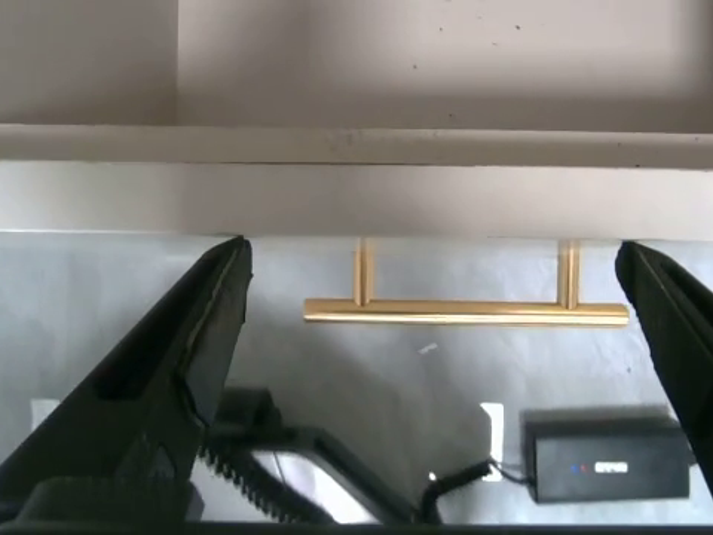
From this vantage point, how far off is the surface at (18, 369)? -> 73.7 cm
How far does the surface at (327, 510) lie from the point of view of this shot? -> 43.2 cm
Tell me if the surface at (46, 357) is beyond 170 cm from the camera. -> nope
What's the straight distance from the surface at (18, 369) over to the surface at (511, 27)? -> 78.6 cm
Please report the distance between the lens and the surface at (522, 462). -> 67.1 cm
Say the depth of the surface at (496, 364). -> 67.4 cm
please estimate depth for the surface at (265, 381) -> 70.7 cm
